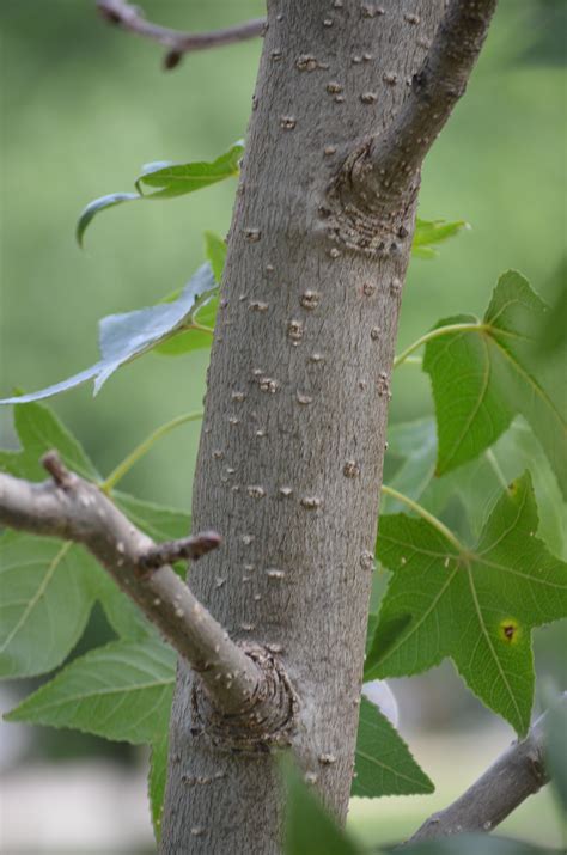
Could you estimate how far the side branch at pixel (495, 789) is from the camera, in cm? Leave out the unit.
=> 81.3
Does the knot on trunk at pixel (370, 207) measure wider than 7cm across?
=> No.
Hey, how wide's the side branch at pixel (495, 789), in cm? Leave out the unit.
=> 2.3
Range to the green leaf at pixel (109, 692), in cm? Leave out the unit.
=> 96.2
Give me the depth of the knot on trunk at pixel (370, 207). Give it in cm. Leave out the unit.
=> 74.0
